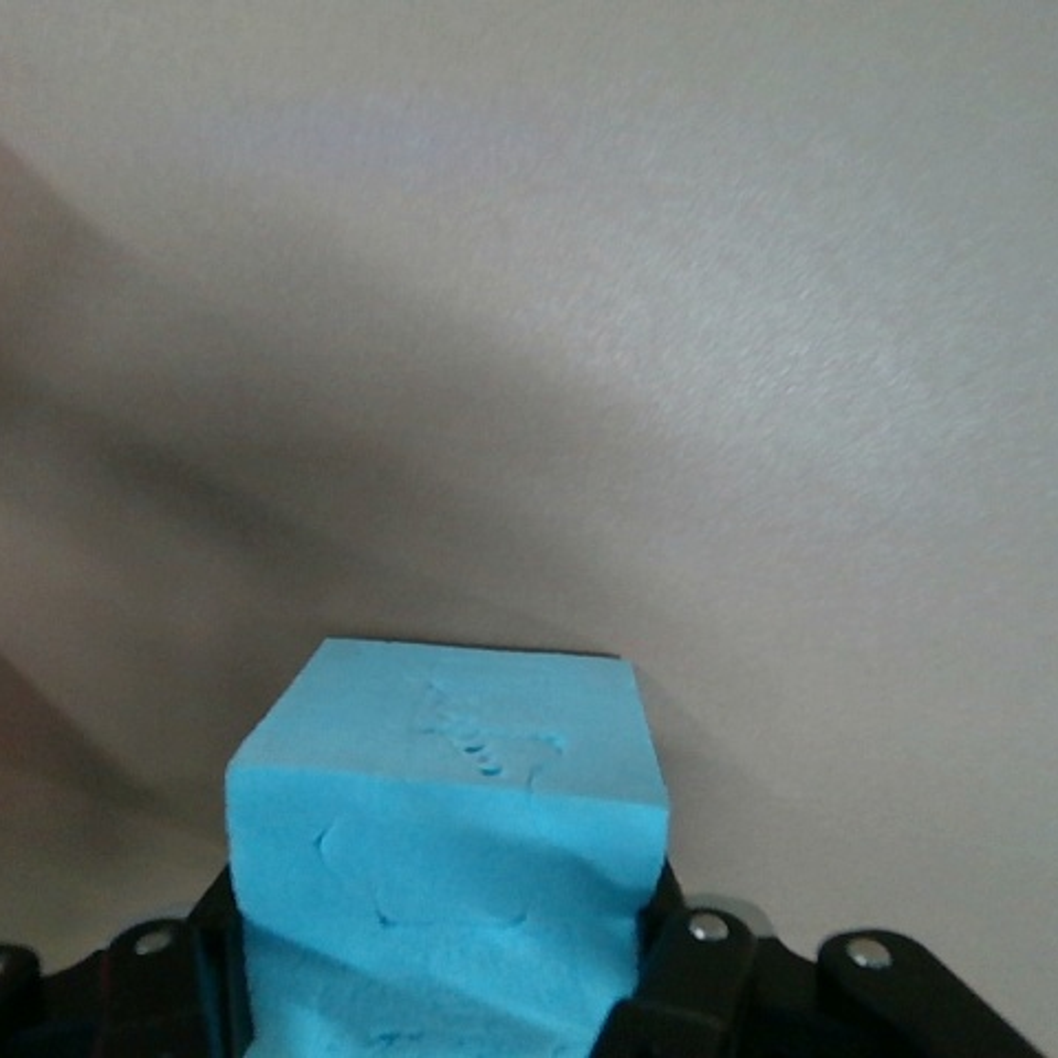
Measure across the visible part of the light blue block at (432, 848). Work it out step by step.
Actual size ~ 6.0 cm
Endpoints: (232, 848), (664, 848)
Apparent size = 664 - 232 = 432 px
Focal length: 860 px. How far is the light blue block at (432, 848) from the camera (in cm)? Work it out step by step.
Distance = focal length * actual size / apparent size = 860 * 6.0 / 432 = 11.9 cm
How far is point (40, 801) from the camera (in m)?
0.18
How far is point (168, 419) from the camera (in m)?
0.16
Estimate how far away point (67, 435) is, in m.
0.17
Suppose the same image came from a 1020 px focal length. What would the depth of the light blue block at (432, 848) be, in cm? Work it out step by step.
Distance = focal length * actual size / apparent size = 1020 * 6.0 / 432 = 14.2 cm
